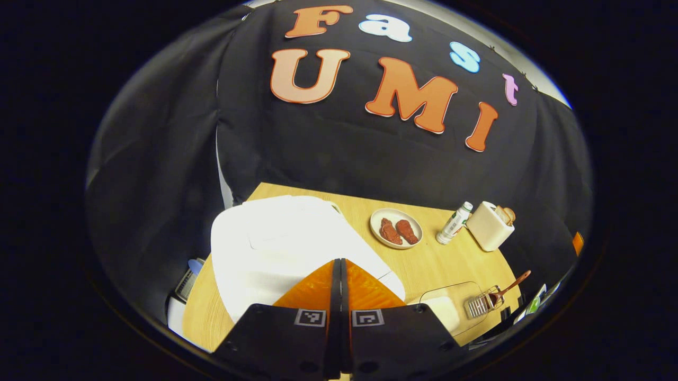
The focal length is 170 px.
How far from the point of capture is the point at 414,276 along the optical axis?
38.7cm

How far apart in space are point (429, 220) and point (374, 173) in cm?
34.3

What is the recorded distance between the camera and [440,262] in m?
0.438

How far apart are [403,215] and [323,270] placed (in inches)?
22.43

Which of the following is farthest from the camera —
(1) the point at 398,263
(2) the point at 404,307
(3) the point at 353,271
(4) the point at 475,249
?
(4) the point at 475,249

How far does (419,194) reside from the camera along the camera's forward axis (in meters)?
0.770

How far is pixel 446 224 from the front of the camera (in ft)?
1.656

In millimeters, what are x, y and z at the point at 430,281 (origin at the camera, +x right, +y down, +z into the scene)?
(267, 290, 367)

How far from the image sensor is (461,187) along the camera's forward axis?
0.719 metres

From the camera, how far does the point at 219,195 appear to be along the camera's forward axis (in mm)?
809

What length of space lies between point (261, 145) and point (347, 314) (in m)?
0.812

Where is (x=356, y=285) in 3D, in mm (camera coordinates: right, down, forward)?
(13, 74, 102)

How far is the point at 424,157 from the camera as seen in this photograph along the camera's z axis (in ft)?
2.145

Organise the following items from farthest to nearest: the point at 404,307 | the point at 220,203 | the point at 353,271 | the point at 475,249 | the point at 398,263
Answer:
the point at 220,203
the point at 475,249
the point at 398,263
the point at 353,271
the point at 404,307

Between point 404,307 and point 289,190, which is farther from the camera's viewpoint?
point 289,190

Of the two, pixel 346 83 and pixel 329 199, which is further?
pixel 329 199

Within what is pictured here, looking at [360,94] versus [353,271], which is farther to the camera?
[360,94]

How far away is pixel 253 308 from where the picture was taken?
6.0cm

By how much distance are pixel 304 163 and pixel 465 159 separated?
29.98 inches

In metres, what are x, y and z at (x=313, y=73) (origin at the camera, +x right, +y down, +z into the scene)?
(-0.094, -0.525, 0.497)

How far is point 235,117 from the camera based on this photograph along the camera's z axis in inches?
24.57

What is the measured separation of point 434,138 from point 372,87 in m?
0.346

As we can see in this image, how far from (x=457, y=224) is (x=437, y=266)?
17.3cm
